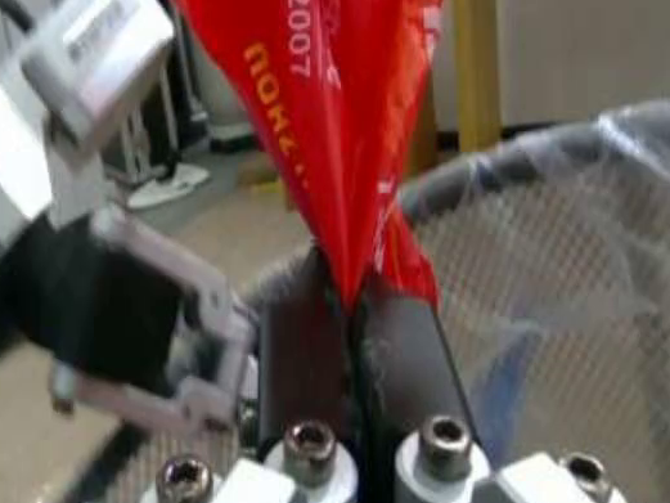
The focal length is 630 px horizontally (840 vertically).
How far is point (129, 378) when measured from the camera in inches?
6.58

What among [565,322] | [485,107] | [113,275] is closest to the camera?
[113,275]

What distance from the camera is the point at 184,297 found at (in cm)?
18.2

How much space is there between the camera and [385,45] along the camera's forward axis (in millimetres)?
120

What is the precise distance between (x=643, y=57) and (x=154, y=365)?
2.014m

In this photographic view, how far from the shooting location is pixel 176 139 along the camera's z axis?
9.183 ft

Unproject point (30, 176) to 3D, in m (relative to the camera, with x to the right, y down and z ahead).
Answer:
(-0.087, -0.016, 0.172)

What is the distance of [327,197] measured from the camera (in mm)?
118

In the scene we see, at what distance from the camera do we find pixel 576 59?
77.68 inches

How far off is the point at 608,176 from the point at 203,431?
0.431 feet

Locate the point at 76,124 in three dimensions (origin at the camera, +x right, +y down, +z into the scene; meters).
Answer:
(-0.080, -0.029, 0.187)

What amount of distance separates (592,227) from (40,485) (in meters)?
0.991

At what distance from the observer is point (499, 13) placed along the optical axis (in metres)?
2.025

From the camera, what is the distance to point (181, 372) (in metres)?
0.180

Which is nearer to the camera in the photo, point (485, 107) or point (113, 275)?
point (113, 275)

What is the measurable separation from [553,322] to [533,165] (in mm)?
38

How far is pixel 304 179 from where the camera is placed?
12.0 cm

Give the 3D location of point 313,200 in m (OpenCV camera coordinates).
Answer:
(-0.004, -0.007, 0.120)

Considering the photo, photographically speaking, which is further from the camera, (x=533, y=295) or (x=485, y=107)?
(x=485, y=107)

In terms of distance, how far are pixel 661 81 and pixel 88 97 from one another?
2010 millimetres

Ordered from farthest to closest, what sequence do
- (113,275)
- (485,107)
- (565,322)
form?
1. (485,107)
2. (565,322)
3. (113,275)

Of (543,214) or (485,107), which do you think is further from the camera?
(485,107)

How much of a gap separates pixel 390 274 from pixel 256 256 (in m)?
1.514
